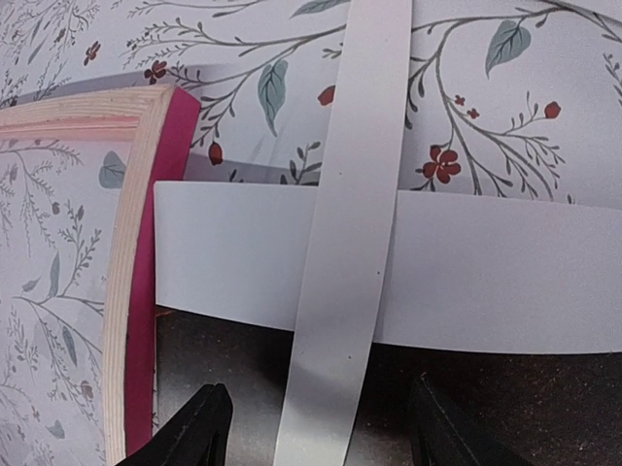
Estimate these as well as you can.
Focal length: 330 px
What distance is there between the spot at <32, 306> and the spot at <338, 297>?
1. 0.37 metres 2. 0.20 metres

2

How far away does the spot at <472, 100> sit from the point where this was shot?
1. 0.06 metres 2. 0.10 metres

2

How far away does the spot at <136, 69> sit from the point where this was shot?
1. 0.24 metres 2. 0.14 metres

2

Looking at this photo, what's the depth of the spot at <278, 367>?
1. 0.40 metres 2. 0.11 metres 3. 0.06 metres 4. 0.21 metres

2

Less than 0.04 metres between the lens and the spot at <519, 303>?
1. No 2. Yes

1

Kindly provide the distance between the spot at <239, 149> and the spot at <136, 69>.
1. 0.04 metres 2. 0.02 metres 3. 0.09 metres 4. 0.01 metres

3

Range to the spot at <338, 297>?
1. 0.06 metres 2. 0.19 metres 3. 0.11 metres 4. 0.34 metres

3

